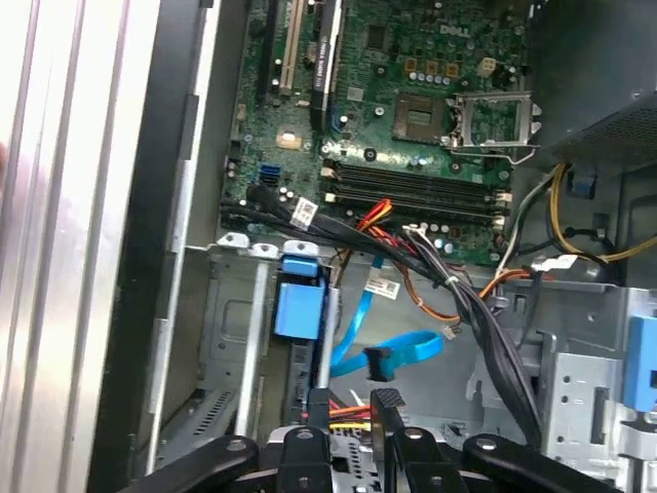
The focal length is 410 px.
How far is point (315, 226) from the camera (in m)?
0.276
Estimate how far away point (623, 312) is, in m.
0.208
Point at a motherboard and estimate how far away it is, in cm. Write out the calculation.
Pixel: (373, 100)
Edges: (239, 94), (525, 140)
Size in pixels = sqrt((525 - 239)**2 + (140 - 94)**2) = 290 px
Actual size ~ 24.2 cm
Depth = focal length * actual size / size in pixels = 410 * 24.2 / 290 = 34.2 cm
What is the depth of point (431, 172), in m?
0.351
